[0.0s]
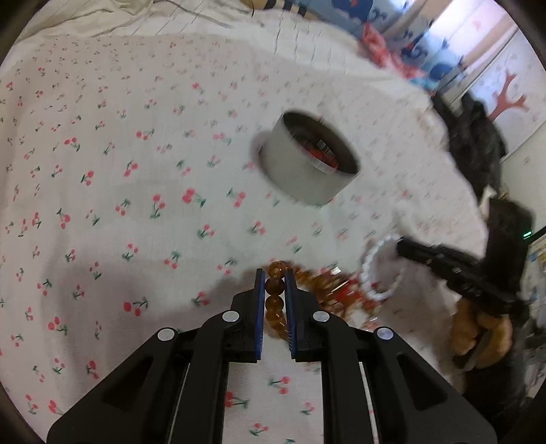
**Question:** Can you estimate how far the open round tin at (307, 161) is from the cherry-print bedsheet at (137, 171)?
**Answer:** approximately 0.143 m

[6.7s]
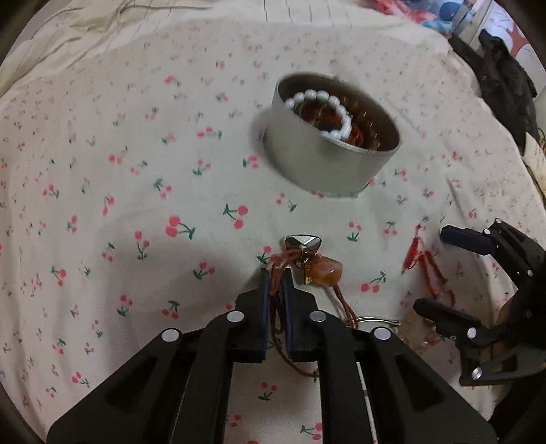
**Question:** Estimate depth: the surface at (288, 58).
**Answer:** approximately 0.214 m

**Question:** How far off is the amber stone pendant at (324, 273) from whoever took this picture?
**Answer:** approximately 0.113 m

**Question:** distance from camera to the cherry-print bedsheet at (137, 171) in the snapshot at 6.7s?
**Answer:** approximately 0.125 m

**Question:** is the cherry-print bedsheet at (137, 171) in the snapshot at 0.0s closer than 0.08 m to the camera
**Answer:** no

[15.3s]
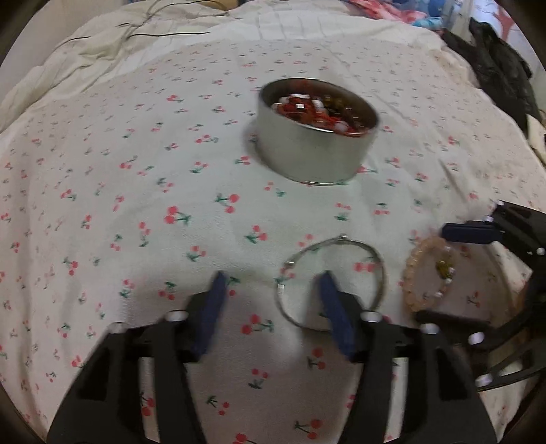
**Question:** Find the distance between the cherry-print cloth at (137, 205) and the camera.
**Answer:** approximately 0.136 m

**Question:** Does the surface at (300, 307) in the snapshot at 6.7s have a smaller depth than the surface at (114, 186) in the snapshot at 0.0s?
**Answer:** yes

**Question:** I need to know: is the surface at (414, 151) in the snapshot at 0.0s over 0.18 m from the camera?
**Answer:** yes

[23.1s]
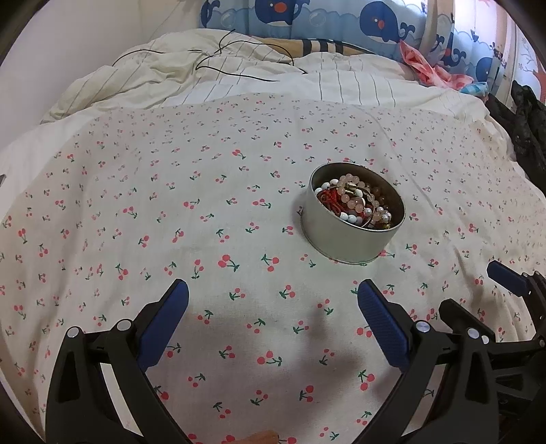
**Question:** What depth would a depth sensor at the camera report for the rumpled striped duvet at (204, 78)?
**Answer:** approximately 0.530 m

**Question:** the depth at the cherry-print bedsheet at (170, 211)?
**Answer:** approximately 0.212 m

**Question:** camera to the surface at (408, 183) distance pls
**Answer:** approximately 0.243 m

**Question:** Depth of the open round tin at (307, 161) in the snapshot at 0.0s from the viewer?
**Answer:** approximately 0.169 m

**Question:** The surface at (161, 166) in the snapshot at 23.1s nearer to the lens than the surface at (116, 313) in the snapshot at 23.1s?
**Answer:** no

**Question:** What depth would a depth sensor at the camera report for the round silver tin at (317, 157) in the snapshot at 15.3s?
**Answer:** approximately 0.134 m

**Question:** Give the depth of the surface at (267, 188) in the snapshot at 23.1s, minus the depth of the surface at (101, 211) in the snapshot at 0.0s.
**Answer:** 0.116 m

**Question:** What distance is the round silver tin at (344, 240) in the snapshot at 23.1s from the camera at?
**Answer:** approximately 0.167 m

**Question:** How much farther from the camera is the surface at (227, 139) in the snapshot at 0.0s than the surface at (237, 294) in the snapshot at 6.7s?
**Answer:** 0.087 m

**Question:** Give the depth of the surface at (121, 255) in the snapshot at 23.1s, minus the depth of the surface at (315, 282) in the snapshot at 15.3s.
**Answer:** 0.064 m

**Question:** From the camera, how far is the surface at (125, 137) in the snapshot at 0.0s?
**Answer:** approximately 0.147 m

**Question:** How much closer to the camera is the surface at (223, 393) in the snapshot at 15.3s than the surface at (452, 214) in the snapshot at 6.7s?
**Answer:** 0.060 m

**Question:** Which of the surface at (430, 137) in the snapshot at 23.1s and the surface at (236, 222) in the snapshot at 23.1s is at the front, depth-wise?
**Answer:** the surface at (236, 222) in the snapshot at 23.1s

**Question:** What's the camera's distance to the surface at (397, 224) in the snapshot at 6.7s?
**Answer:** approximately 0.139 m

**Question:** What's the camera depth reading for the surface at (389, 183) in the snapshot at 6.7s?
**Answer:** approximately 0.163 m

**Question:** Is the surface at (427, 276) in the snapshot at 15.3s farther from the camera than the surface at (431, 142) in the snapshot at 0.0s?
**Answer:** no

